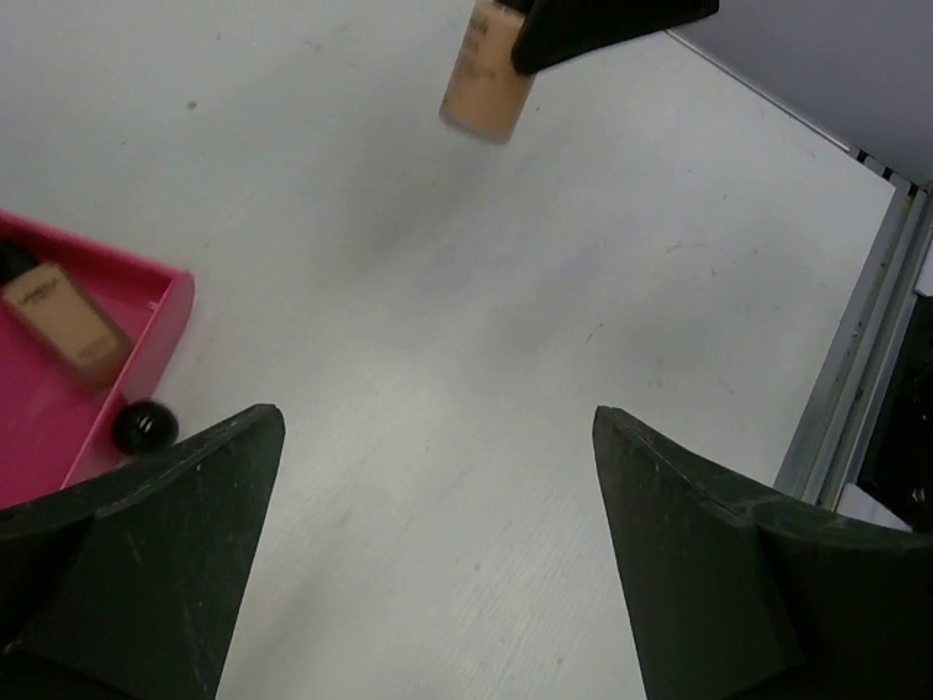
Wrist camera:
The metal rail at pixel (853, 366) sits 42.1 cm from the gripper's fingertips.
